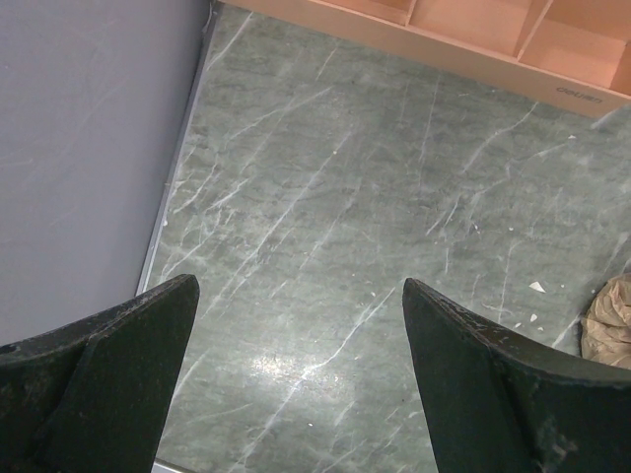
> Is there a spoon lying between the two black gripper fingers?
No, there's no spoon there
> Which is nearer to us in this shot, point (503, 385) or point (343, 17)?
point (503, 385)
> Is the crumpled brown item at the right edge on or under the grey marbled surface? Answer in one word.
On
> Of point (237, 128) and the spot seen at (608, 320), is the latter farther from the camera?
no
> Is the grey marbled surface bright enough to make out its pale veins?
Yes, they're clearly visible
